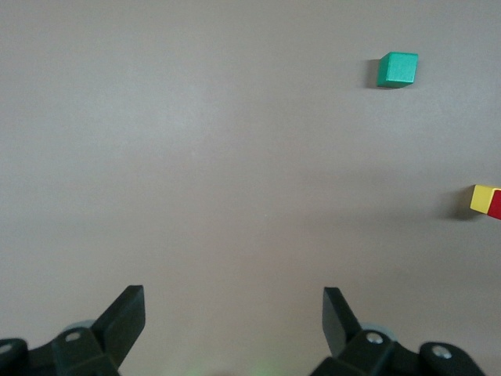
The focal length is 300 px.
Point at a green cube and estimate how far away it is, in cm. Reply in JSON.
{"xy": [397, 66], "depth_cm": 52.4}
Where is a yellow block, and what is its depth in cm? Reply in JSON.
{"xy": [482, 192], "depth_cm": 57.7}
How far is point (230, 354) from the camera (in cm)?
68.4
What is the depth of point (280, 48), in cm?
57.3
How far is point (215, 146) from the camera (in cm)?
60.9
